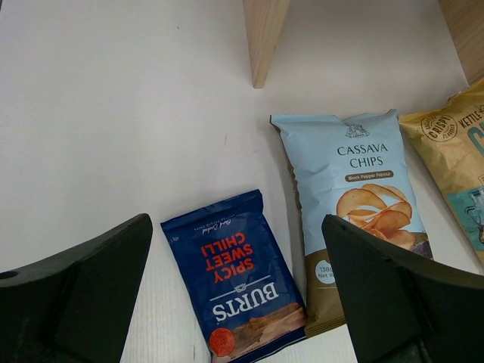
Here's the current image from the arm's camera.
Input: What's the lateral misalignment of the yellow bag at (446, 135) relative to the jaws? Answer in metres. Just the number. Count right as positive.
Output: 0.268
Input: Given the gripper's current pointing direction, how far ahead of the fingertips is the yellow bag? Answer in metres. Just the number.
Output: 0.217
